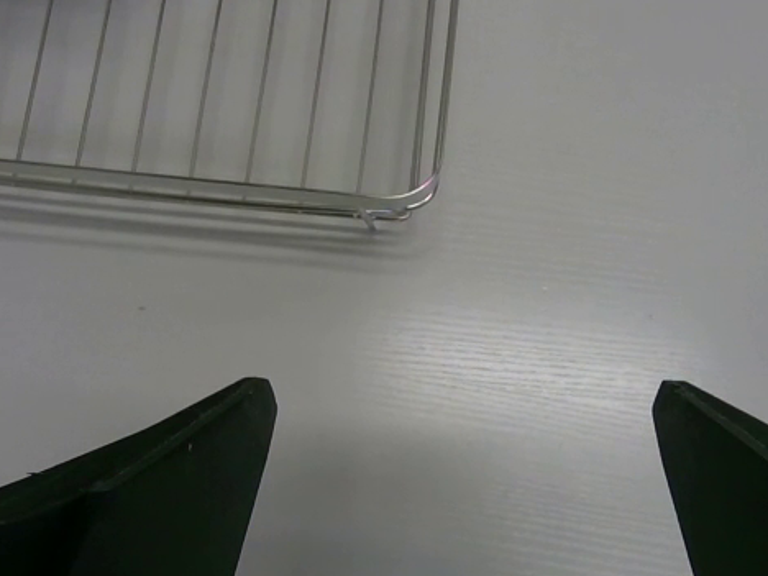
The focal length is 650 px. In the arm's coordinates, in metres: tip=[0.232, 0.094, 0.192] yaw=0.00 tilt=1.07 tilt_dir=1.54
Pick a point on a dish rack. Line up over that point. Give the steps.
Dish rack: pixel (225, 53)
Spot straight below the gripper: (445, 419)
Gap right in the image ≈ -0.129 m
Gap up in the image ≈ 0.212 m
Image right, in the arm's axes = (cos(yaw), sin(yaw)) = (cos(0.00), sin(0.00)) = (1.000, 0.000)
Image up, in the arm's axes = (-sin(yaw), cos(yaw)) = (0.000, 1.000)
Move = gap right · image right + gap up · image up = -0.129 · (1.000, 0.000) + 0.212 · (0.000, 1.000) = (-0.129, 0.212) m
Goal = tip + move = (0.232, 0.094) + (-0.129, 0.212) = (0.103, 0.306) m
Distance to move = √((-0.129)² + 0.212²) = 0.248 m
Lined up before the move (within 0.02 m)? 0.248 ≥ 0.02, so no
